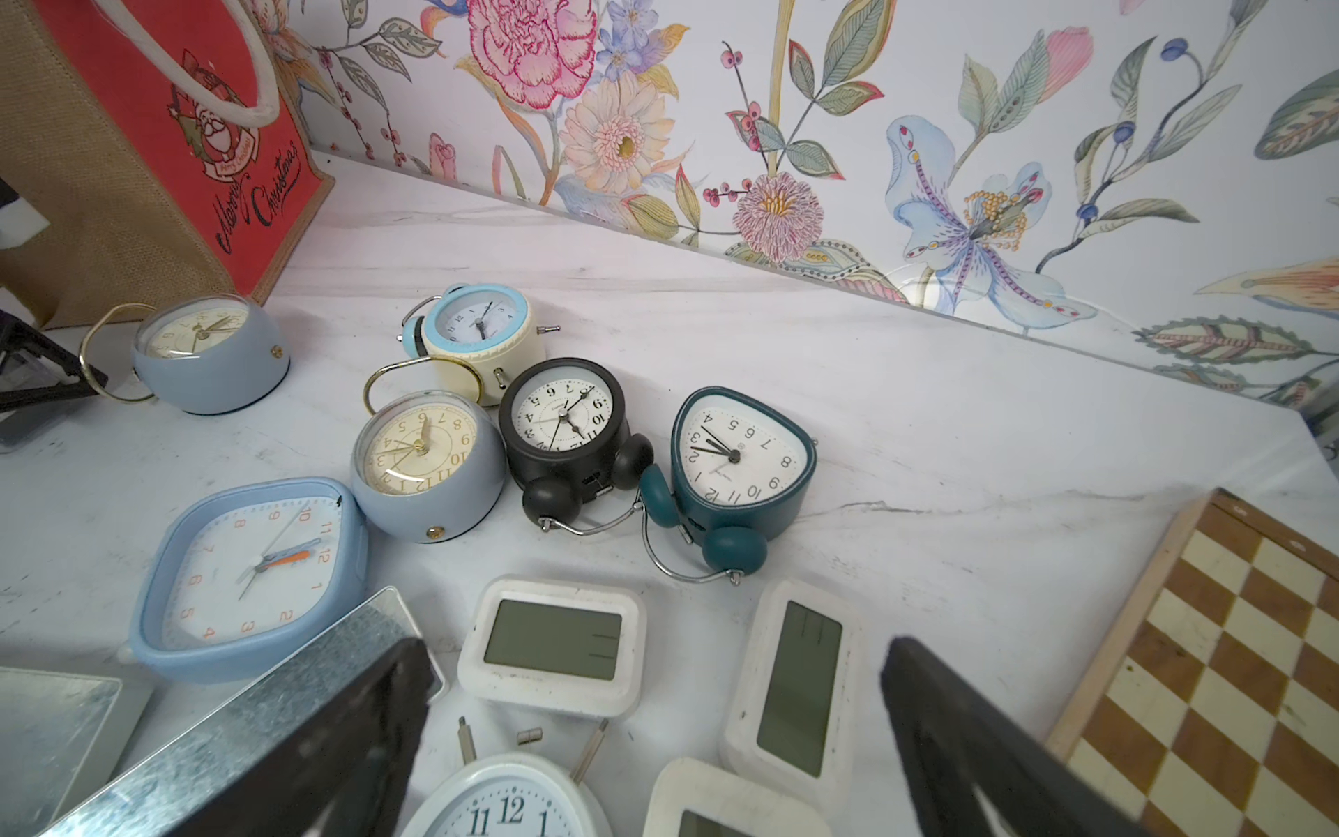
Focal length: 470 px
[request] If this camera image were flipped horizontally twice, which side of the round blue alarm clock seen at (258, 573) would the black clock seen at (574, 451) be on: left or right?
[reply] right
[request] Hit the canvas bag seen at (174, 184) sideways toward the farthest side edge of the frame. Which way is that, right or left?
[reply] right
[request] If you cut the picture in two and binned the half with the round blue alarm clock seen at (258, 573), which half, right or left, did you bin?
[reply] left
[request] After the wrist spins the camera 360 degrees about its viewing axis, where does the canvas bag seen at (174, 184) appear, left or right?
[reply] left
